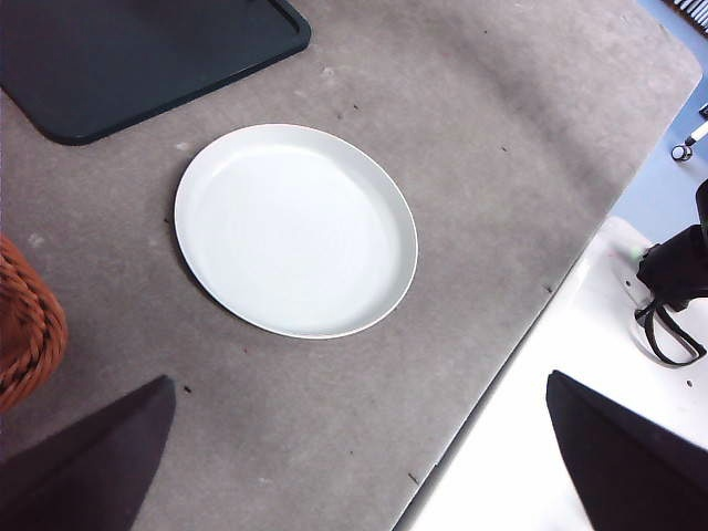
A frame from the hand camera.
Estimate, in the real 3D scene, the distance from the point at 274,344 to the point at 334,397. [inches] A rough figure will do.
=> 2 in
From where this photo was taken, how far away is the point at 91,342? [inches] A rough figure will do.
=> 12 in
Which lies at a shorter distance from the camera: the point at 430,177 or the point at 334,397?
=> the point at 334,397
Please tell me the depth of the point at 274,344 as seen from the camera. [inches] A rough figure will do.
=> 14 in
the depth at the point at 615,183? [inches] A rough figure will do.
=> 23 in
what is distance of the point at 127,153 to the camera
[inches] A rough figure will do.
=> 15 in
